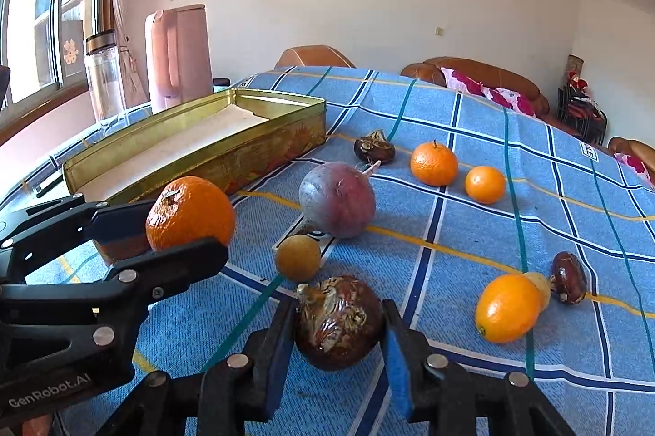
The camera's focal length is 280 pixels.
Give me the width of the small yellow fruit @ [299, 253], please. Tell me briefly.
Maybe 2.5 centimetres.
